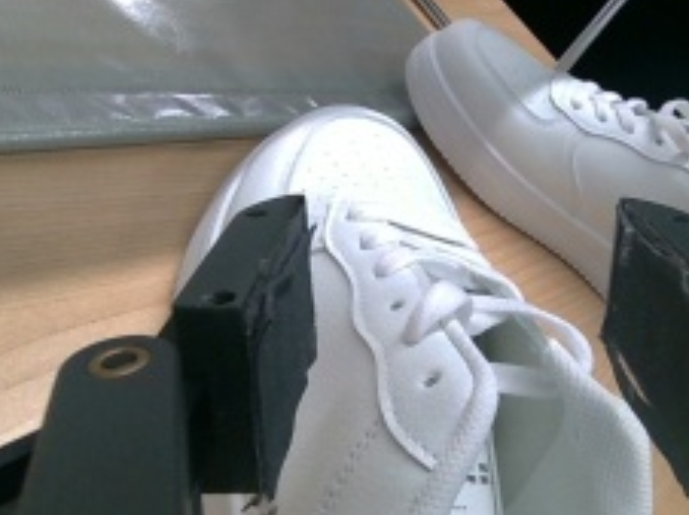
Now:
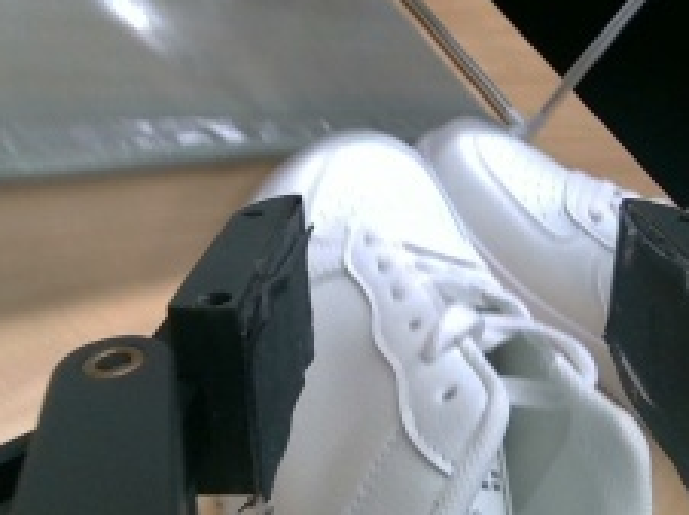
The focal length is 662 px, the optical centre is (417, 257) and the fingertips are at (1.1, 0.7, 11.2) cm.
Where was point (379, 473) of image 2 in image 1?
[354, 466]
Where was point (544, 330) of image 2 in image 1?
[537, 313]
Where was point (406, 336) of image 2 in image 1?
[387, 318]
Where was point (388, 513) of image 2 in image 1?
[364, 509]
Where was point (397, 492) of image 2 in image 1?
[374, 486]
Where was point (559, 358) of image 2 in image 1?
[553, 342]
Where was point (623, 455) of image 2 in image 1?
[620, 447]
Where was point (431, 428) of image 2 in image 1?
[412, 417]
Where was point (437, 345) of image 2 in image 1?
[420, 328]
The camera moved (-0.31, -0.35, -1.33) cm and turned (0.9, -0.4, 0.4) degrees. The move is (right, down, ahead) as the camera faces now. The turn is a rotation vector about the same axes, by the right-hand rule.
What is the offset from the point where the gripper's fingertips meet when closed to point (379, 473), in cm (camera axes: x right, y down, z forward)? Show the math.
Same point in image 1: (354, 466)
Lens distortion: small
Without the rotation = (354, 466) rotated by (-0.9, 0.4, -0.4) degrees = (360, 478)
Disparity in x = 360 − 379 = -19 px
Pixels from centre = 360 − 417 = -57 px
Depth = (focal length × move right − pixels from centre × move ahead) ÷ disparity = (662 × (-0.31) − (-57) × (-1.33)) ÷ (-19) = (-205.22 − 75.81) ÷ (-19) = -281.03 ÷ (-19) = 14.8 cm
Right of the camera = (x − centre x) × depth ÷ focal length = (379 − 417) × 14.8 ÷ 662 = -0.8 cm
Down from the camera = (y − centre y) × depth ÷ focal length = (473 − 257) × 14.8 ÷ 662 = 4.8 cm
Offset = (right, down, depth) − fingertips = (-0.8, 4.8, 14.8) − (1.1, 0.7, 11.2) = (-1.9, 4.1, 3.6) cm
If I closed now, would that point be between the fingertips? no
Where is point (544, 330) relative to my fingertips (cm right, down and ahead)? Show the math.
Same point in image 1: (537, 313)
Lens distortion: small
Without the rotation = (537, 313) rotated by (-0.9, 0.4, -0.4) degrees = (542, 323)
Disparity in y = 323 − 330 = -7 px, too small to triangulate
Depth by eye ≈ 19.7 cm
Right of the camera = (x − centre x) × depth ÷ focal length = (544 − 417) × 19.7 ÷ 662 = 3.8 cm
Down from the camera = (y − centre y) × depth ÷ focal length = (330 − 257) × 19.7 ÷ 662 = 2.2 cm
Offset = (right, down, depth) − fingertips = (3.8, 2.2, 19.7) − (1.1, 0.7, 11.2) = (2.7, 1.5, 8.5) cm
If I closed now, would that point be between the fingertips? no
